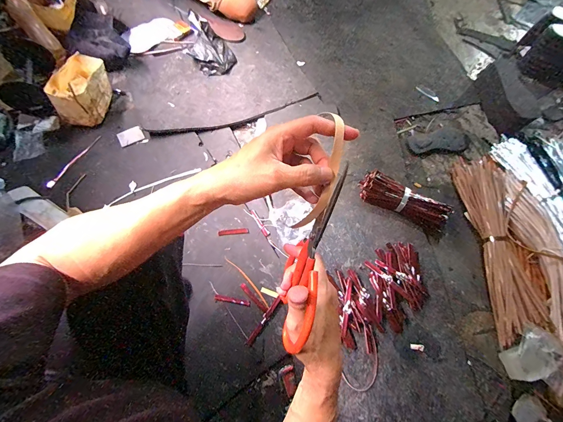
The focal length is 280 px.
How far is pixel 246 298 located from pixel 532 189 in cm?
90.4

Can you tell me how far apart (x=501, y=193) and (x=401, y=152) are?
12.52 inches

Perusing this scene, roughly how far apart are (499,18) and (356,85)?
85.0 cm

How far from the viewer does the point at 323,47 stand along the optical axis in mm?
1087

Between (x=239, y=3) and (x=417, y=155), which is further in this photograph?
(x=239, y=3)

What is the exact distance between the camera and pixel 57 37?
926 millimetres

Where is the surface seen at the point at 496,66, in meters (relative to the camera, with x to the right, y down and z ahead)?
(0.875, -0.591, 1.142)

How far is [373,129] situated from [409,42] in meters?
0.514

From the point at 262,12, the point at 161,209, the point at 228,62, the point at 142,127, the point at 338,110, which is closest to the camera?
the point at 161,209

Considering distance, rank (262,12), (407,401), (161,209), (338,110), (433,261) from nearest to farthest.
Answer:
1. (161,209)
2. (407,401)
3. (433,261)
4. (338,110)
5. (262,12)

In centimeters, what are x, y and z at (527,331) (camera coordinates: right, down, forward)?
(61.8, 30.3, 70.5)

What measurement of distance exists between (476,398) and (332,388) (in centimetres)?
56.5

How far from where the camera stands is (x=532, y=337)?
0.688 meters

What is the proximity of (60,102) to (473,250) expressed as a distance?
1.251 m

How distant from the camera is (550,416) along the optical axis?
0.669 m

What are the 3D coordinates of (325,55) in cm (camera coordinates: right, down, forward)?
(16.8, -59.5, 107.0)

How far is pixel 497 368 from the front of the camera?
0.703 meters

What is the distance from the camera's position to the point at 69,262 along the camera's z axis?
0.304 metres

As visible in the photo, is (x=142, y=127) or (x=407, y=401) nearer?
(x=407, y=401)

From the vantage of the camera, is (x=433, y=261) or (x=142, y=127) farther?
(x=142, y=127)

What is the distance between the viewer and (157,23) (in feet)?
3.499

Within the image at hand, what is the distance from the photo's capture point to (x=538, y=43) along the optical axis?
1.099m

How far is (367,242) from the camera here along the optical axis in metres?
0.780
